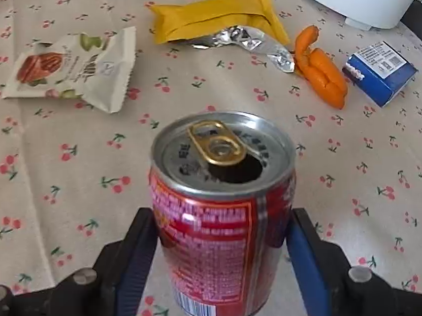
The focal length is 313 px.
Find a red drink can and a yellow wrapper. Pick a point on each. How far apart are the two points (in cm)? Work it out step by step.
Red drink can: at (224, 215), depth ≈ 8.9 cm
Yellow wrapper: at (219, 19), depth ≈ 26.5 cm
Gap in the image plane ≈ 12.8 cm
Depth gap = 26.5 - 8.9 = 17.6 cm
Straight-line distance = sqrt(gap in the image plane^2 + depth gap^2) = sqrt(12.8^2 + 17.6^2) = 21.8 cm
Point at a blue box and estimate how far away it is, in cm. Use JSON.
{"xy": [382, 70], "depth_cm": 28.0}
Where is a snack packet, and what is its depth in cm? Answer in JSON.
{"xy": [72, 68], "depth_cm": 22.9}
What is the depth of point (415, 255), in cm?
18.9
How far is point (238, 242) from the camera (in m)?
0.094
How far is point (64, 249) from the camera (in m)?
0.157
